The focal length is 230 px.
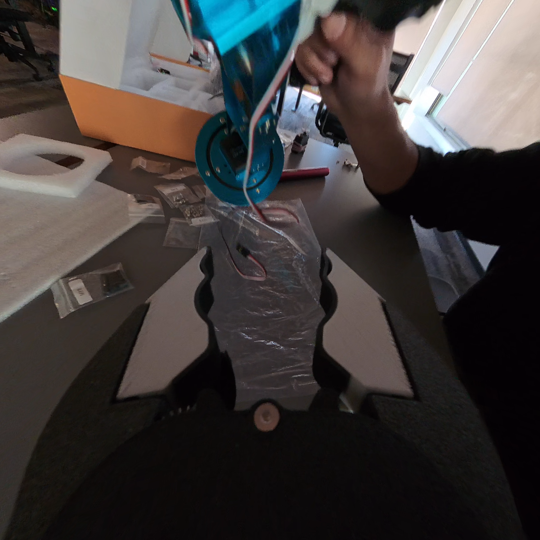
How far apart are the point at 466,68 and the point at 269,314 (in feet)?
15.70

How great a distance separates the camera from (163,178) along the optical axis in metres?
0.37

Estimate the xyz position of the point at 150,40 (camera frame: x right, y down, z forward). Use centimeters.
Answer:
(-28.0, -53.9, 53.2)

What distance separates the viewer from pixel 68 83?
0.35 m

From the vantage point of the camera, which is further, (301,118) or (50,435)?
(301,118)

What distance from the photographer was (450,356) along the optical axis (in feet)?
0.89

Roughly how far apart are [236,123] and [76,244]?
0.710 feet

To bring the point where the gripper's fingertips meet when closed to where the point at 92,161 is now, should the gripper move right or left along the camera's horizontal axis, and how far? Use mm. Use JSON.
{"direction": "left", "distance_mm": 259}

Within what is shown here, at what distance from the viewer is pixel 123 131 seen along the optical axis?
39.4cm

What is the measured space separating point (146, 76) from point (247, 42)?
23.24 inches

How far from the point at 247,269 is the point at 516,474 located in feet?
1.02

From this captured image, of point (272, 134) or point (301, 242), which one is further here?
point (301, 242)

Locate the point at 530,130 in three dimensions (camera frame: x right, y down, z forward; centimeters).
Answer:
(232.8, -125.0, 202.8)

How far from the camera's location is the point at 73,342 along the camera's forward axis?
7.56 inches

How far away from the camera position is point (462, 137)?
9.303ft

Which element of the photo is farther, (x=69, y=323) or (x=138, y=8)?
(x=138, y=8)

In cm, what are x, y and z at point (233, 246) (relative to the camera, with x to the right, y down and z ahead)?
(-5.0, -3.2, 30.8)

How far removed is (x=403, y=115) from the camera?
168.44 inches

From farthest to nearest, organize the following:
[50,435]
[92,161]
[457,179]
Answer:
[457,179] > [92,161] > [50,435]

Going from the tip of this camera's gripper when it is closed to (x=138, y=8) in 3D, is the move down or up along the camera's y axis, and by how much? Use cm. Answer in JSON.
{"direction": "up", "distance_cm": 48.4}

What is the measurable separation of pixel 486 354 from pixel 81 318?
16.46 inches

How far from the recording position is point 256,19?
9.6 cm

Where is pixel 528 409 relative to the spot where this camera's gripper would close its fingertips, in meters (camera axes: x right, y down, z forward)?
(0.237, 0.142, 0.055)

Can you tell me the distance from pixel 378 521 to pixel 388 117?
355mm

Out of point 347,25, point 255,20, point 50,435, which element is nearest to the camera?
point 50,435

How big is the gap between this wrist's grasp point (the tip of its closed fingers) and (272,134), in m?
0.13

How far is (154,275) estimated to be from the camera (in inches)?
9.93
